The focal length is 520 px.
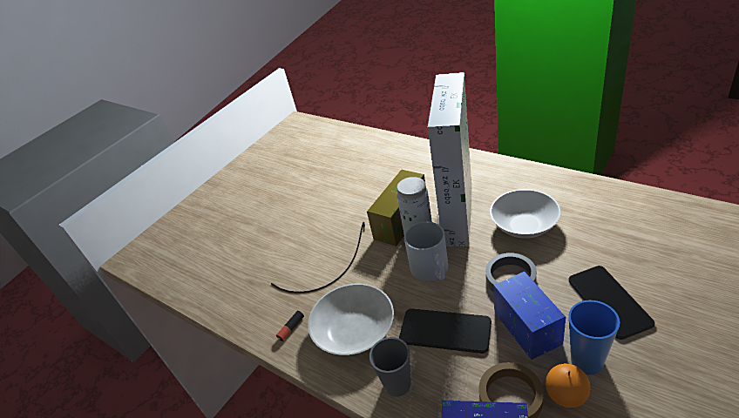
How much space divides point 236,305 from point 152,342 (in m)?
0.526

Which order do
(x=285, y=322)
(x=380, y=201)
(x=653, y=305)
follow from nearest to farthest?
(x=653, y=305) < (x=285, y=322) < (x=380, y=201)

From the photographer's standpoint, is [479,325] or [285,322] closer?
[479,325]

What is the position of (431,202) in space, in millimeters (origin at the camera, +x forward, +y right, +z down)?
(1239, 148, -15)

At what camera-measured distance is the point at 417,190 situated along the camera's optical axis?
1.039 metres

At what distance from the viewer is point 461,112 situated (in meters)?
0.961

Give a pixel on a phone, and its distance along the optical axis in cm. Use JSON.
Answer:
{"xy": [446, 330], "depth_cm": 95.2}

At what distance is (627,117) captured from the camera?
2.617 m

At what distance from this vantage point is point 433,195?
1.257 m

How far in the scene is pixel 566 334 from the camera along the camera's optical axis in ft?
2.988

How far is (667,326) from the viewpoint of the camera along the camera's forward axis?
887mm

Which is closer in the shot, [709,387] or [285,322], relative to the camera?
[709,387]

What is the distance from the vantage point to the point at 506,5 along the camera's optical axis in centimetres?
192.0

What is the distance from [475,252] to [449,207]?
0.400ft

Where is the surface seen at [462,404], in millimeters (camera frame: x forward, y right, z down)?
(766, 136, 286)

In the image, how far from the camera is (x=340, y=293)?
3.401 feet

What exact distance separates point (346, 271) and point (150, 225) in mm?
588

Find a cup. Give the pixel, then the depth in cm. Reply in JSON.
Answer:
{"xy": [593, 325], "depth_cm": 84.4}

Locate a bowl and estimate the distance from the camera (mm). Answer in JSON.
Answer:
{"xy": [525, 212], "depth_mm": 1149}

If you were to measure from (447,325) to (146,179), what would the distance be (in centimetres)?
84.7

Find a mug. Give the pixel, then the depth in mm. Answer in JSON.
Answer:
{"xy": [426, 258], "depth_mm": 1015}
